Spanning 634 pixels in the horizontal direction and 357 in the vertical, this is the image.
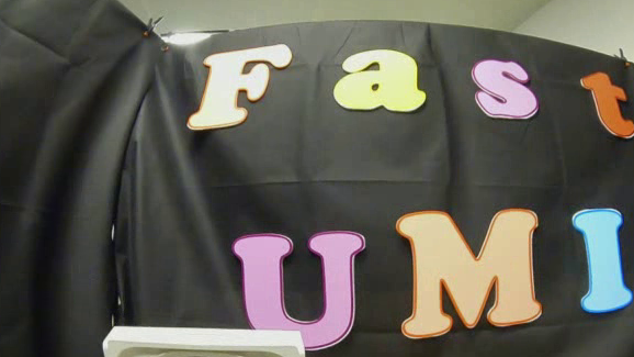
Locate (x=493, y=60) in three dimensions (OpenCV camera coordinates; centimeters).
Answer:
(51.7, -44.1, 93.7)

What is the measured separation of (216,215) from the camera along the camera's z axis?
2.863 feet

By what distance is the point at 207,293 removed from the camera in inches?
31.11

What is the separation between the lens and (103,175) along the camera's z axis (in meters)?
0.785

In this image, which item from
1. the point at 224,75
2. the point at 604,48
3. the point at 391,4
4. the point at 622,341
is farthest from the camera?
the point at 391,4

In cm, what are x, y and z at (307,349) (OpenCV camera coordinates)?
(-2.9, 43.7, 70.9)

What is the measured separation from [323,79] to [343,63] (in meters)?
0.090

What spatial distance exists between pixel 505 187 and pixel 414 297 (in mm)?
383

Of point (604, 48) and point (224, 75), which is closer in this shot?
point (224, 75)

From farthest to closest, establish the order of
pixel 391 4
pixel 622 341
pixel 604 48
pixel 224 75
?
pixel 391 4 → pixel 604 48 → pixel 224 75 → pixel 622 341

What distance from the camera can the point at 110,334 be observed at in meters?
0.322

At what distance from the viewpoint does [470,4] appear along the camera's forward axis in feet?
6.842

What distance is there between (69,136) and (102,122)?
5.57 inches

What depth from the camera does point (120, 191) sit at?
83.4 centimetres

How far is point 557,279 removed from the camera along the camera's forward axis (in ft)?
2.182

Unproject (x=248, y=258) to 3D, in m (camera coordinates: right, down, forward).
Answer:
(-0.169, 0.215, 0.818)

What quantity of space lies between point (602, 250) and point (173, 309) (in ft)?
3.613

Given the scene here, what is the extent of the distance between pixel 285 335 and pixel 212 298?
51.3cm

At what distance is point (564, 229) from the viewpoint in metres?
0.711

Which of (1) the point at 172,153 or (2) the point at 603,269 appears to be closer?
(2) the point at 603,269

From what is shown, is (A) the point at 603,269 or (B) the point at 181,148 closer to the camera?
(A) the point at 603,269

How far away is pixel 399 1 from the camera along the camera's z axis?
1989mm

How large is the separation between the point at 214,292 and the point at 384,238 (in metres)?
0.440
